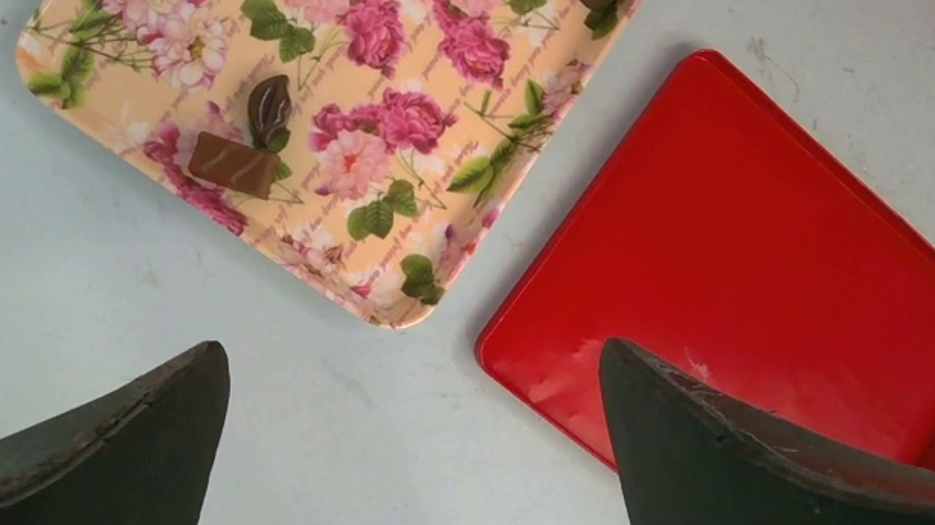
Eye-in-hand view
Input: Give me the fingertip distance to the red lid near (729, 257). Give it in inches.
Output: 10.0
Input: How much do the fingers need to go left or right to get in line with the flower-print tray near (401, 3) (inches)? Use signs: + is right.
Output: -0.3
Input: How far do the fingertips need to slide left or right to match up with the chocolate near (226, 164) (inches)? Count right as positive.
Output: -3.3
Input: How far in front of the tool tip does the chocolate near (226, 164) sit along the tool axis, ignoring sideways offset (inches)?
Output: 5.5
